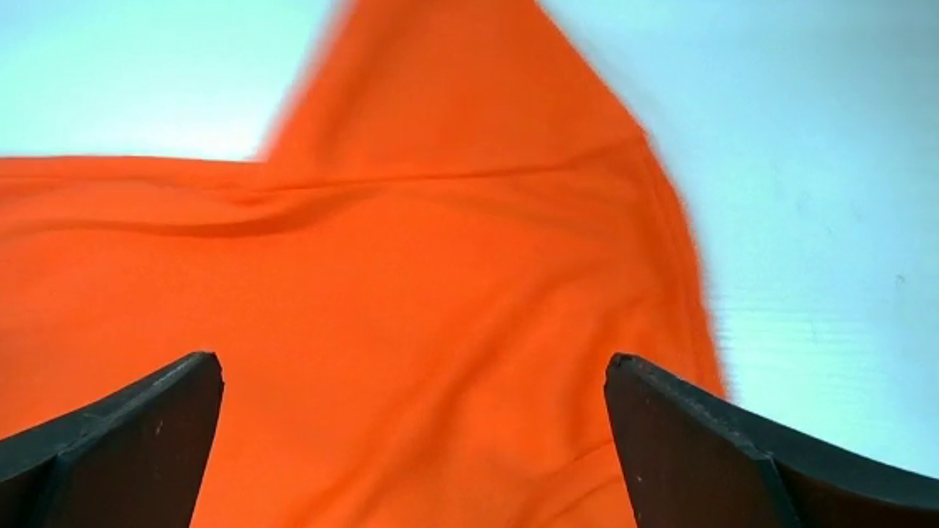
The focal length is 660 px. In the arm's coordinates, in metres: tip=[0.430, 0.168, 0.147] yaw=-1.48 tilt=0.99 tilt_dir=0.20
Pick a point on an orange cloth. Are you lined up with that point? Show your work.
Orange cloth: pixel (412, 288)
Spot straight below the gripper: (467, 365)
Offset right in the image ≈ -0.024 m
Offset up in the image ≈ 0.034 m
Image right, in the arm's axes = (cos(yaw), sin(yaw)) = (cos(-1.48), sin(-1.48)) = (0.091, -0.996)
Image up, in the arm's axes = (-sin(yaw), cos(yaw)) = (0.996, 0.091)
Move = offset right · image right + offset up · image up = -0.024 · (0.091, -0.996) + 0.034 · (0.996, 0.091) = (0.032, 0.027) m
Goal = tip + move = (0.430, 0.168) + (0.032, 0.027) = (0.462, 0.195) m
Length of the move = √(0.032² + 0.027²) = 0.042 m
Lined up (within 0.02 m)? 0.042 ≥ 0.02, so no
